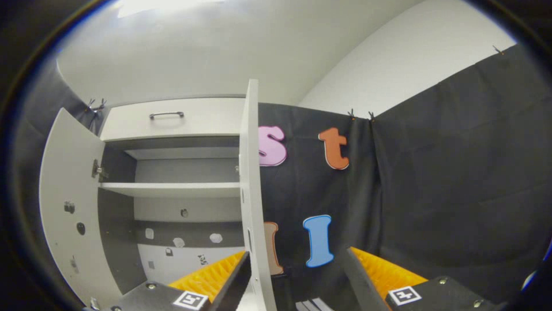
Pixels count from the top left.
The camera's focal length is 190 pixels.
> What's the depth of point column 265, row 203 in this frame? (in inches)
That's 30.6 in.
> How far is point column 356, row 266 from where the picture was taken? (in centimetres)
I'd say 10.0 cm.
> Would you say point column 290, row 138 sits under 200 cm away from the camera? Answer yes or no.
Yes
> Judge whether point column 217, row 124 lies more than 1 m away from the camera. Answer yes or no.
No
